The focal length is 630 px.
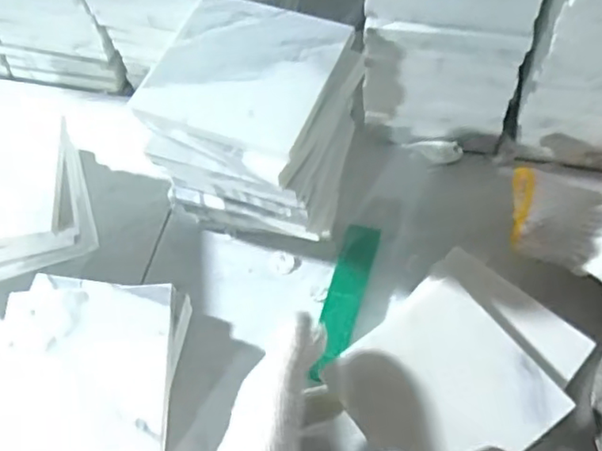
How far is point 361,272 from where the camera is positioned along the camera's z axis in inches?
17.10

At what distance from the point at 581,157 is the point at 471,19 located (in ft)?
0.513

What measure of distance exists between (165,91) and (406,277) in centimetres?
20.2

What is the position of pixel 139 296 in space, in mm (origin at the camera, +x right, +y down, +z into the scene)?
(-97, 43, 375)

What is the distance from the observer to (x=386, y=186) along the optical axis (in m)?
0.473

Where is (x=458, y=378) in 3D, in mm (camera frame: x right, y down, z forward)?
(88, 86, 348)

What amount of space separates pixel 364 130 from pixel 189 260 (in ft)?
0.541

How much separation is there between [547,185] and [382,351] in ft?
0.516

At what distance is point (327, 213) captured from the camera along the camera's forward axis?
1.449ft

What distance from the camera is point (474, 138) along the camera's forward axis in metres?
0.472

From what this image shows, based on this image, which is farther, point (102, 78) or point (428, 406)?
point (102, 78)

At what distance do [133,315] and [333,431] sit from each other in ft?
0.463

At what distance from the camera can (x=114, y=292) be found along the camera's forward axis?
38.1cm

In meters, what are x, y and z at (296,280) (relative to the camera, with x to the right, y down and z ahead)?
(-0.003, 0.039, 0.440)

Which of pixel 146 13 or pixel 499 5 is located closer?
pixel 499 5

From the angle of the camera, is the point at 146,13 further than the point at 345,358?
Yes

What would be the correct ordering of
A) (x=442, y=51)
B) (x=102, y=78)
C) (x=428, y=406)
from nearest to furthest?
(x=428, y=406) → (x=442, y=51) → (x=102, y=78)

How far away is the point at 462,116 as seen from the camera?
1.490 ft

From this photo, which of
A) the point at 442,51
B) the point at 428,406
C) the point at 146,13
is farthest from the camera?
the point at 146,13

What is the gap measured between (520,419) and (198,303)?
0.722 feet

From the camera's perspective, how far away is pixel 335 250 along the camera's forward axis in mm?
447

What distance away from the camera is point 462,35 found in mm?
378

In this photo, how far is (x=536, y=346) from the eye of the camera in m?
0.366
